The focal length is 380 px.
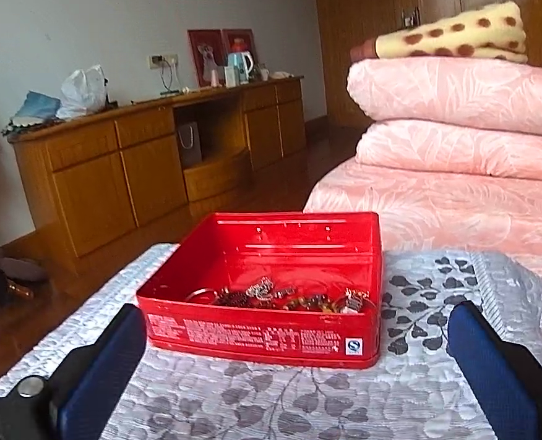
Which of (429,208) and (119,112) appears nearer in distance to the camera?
(429,208)

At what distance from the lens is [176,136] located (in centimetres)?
202.2

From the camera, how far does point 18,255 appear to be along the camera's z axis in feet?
5.659

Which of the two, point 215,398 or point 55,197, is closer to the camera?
point 215,398

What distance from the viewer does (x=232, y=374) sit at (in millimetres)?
353

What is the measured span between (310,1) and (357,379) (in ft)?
14.476

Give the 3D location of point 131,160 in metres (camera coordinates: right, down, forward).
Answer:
(-0.701, -0.290, 1.802)

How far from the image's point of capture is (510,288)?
39.6cm

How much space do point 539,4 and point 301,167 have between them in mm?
2516

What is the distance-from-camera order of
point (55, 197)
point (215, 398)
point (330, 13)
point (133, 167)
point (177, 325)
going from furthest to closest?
point (330, 13) > point (133, 167) > point (55, 197) > point (177, 325) > point (215, 398)

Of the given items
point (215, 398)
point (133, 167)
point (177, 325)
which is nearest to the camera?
point (215, 398)

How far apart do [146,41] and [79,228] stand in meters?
1.386

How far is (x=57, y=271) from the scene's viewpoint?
5.527 feet

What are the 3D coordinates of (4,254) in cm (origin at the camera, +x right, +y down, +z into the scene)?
(-131.4, 19.1, 153.1)

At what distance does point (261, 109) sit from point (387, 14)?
209.2cm

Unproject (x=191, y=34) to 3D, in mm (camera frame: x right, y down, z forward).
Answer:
(-612, -1371, 2557)

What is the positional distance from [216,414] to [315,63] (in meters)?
4.293

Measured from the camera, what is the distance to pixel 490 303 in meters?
0.382

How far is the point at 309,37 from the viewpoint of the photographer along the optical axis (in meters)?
3.910

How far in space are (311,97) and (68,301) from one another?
3415 mm

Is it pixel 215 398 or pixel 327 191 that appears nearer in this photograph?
pixel 215 398

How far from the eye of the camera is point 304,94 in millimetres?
3930

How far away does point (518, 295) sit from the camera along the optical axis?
0.384m
